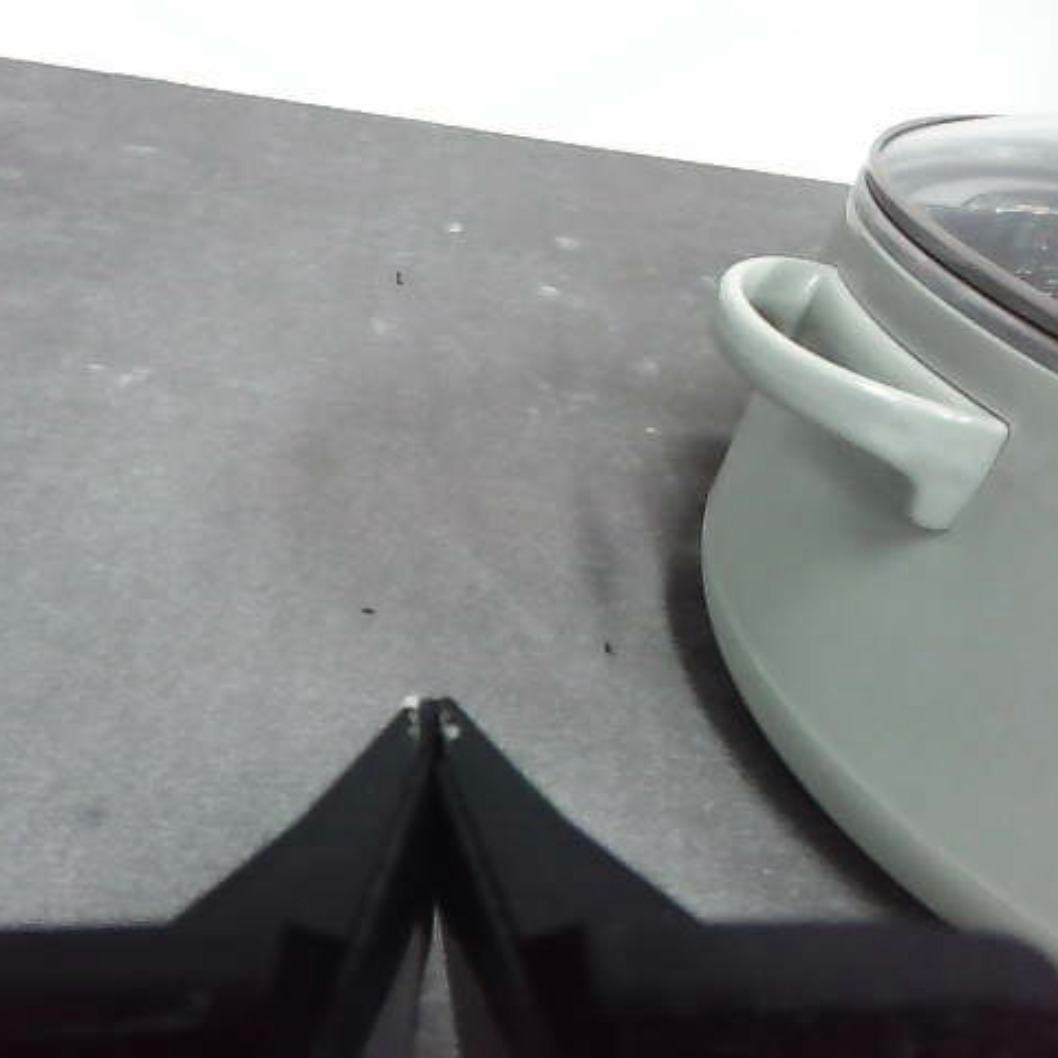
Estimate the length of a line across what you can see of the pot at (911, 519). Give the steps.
Actual size ≈ 19.6 cm
Opposite edges: (911, 124), (911, 889)
Apparent size = 889 − 124 = 765 px
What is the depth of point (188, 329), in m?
0.415
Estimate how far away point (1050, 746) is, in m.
0.181
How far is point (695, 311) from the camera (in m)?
0.508
